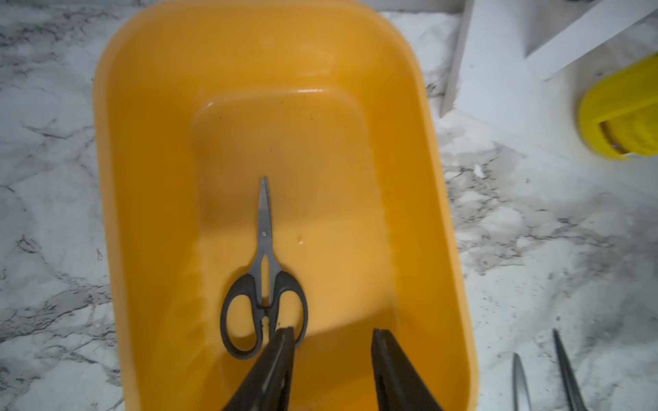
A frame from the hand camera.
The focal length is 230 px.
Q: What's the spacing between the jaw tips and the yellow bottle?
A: 28.1 cm
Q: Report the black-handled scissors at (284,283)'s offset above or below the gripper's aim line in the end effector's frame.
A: Down by 3.5 cm
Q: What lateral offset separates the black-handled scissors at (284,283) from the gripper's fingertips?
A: Left by 3.4 cm
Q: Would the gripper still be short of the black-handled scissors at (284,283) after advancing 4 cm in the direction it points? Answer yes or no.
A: Yes
